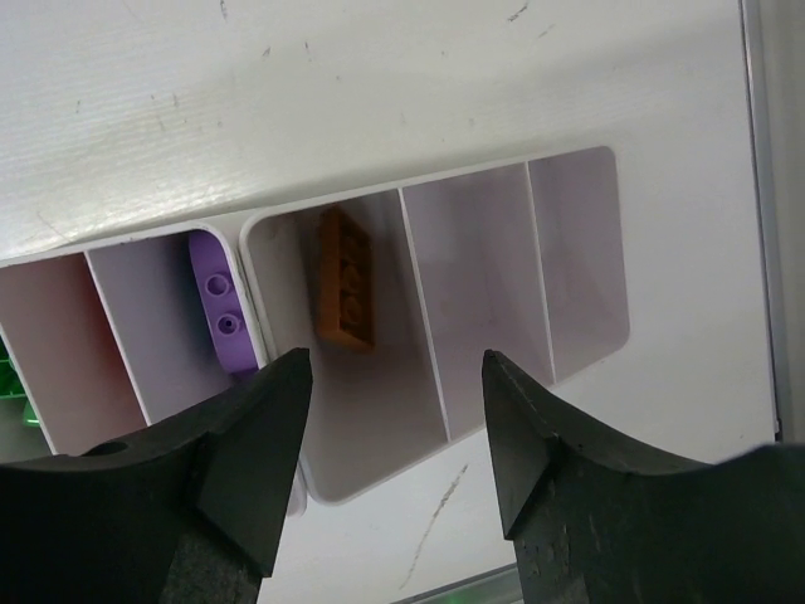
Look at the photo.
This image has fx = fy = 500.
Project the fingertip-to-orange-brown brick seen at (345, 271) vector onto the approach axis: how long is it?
8.2 cm
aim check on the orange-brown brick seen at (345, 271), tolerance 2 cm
no
